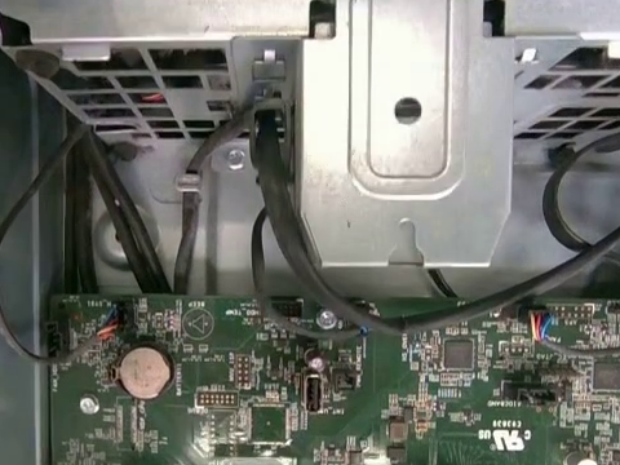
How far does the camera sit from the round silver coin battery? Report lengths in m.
0.199 metres.

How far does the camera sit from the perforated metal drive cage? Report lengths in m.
0.117 metres.

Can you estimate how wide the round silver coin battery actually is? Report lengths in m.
0.021 metres.

